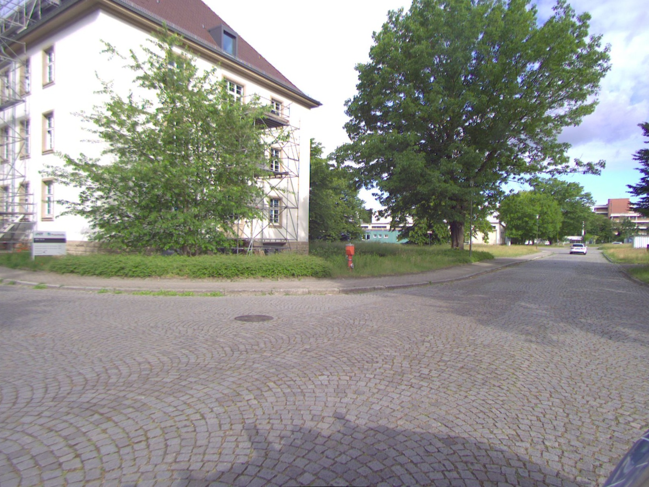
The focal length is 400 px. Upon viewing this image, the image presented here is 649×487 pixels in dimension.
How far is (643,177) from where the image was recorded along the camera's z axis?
21272mm

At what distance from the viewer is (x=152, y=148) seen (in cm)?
1625

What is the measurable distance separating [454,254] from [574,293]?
1425 cm

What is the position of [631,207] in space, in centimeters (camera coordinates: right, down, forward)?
(1658, -184, 2151)

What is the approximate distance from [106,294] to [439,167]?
775 inches

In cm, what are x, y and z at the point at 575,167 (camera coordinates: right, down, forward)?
(1674, -485, 2654)

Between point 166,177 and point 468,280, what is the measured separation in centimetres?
1203

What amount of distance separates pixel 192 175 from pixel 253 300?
8.68 metres

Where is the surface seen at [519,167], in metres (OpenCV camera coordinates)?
(14.93, -5.56, 30.50)

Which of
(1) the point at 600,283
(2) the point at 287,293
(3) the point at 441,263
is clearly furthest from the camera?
(3) the point at 441,263

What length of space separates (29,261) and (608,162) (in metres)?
32.7

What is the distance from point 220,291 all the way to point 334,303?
385 centimetres

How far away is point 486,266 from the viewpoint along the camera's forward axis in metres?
22.8

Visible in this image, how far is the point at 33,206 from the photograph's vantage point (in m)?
22.9

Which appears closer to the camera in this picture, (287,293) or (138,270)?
(287,293)

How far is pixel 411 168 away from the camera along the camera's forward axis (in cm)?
2263

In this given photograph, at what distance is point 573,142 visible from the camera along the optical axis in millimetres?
23734

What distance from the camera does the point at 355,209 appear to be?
63.0 metres

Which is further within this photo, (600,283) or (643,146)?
(643,146)

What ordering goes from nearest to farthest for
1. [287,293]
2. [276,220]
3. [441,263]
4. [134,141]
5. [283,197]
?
[287,293], [134,141], [441,263], [276,220], [283,197]

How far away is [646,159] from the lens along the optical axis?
20.5 meters

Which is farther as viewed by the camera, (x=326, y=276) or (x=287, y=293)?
(x=326, y=276)

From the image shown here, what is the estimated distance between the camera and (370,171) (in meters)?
25.1
